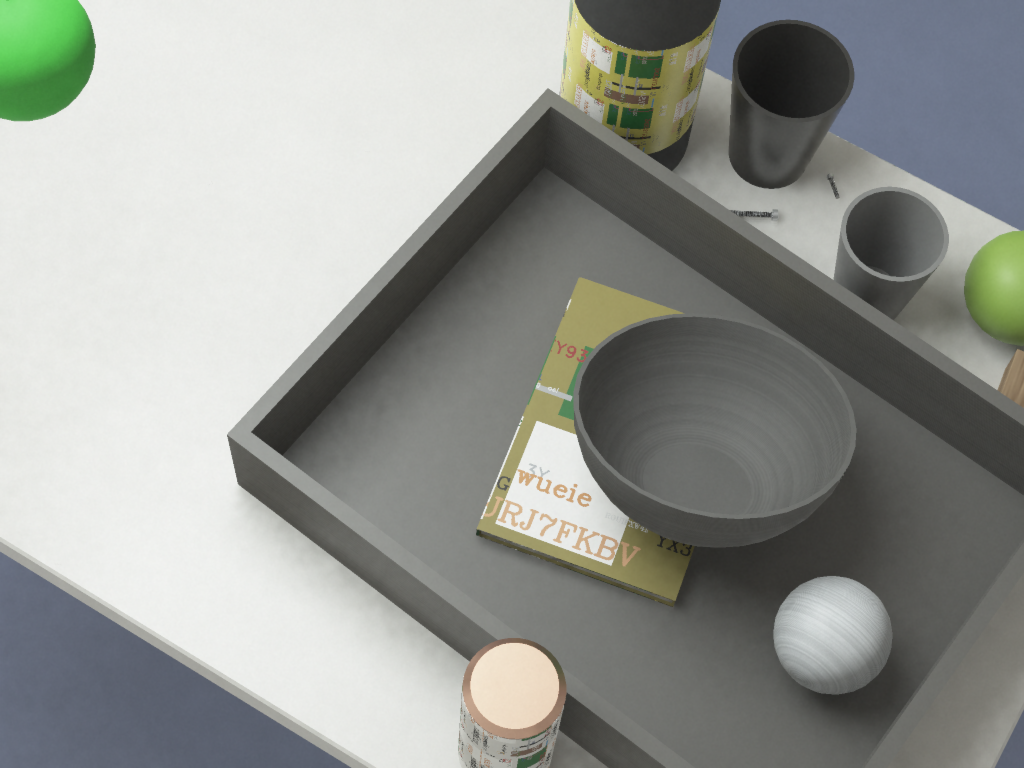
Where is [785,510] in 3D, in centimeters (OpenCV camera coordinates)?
(14.8, 6.9, 107.5)

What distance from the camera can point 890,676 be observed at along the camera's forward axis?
1.151 m

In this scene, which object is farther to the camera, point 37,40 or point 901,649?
point 901,649

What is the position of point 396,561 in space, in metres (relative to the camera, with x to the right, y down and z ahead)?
(-0.064, 0.098, 1.092)

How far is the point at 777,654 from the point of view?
112.5 centimetres

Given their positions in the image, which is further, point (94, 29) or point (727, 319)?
point (94, 29)

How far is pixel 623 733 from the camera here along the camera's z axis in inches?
41.61

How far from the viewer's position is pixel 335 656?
1.146 metres

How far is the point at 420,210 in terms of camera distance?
1.273 metres

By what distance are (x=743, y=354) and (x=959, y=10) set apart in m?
1.067

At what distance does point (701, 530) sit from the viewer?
3.536 ft

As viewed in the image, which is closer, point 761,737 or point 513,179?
point 761,737

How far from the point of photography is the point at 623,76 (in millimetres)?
1172

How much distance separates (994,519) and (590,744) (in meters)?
0.287

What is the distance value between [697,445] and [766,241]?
0.423 ft

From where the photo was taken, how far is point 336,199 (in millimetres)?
1274

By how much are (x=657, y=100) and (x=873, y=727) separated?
0.391 meters
